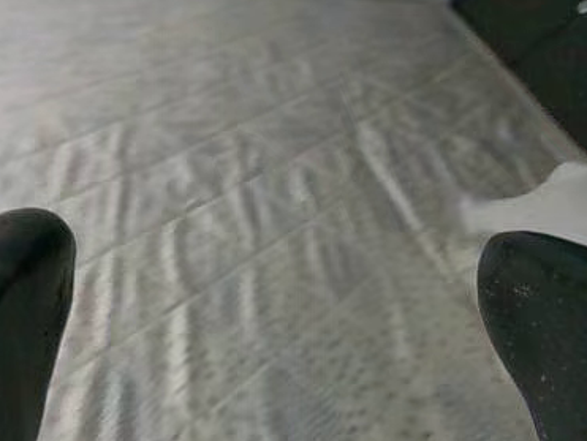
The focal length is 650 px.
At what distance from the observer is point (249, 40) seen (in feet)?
3.577

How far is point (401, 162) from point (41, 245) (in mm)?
812

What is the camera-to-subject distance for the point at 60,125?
79.8 cm

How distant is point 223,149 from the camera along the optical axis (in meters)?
0.823

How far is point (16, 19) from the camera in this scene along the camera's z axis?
1.006 metres

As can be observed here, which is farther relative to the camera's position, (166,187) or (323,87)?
(323,87)

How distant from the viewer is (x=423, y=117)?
38.69 inches

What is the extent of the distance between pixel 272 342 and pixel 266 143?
339 mm

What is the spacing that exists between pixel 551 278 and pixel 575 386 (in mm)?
14

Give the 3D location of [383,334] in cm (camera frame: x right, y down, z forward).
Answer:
(8.5, 10.9, 62.9)

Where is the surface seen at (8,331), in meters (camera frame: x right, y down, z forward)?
(-0.034, 0.013, 0.074)

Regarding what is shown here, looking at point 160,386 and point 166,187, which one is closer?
point 160,386

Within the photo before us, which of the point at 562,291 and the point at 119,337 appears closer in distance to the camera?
the point at 562,291

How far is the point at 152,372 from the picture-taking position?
0.542 metres

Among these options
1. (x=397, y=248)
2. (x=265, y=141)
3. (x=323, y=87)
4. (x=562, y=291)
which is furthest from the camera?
(x=323, y=87)

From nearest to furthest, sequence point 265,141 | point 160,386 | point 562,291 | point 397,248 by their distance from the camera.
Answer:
point 562,291 → point 160,386 → point 397,248 → point 265,141

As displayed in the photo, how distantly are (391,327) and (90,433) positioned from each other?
29.8cm

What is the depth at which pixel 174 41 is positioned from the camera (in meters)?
1.040

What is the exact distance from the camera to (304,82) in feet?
3.297

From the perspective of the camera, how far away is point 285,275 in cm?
66.4

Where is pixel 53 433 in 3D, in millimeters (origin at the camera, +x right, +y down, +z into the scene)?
(-184, 163, 481)

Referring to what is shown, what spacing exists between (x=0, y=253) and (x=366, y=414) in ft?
1.668
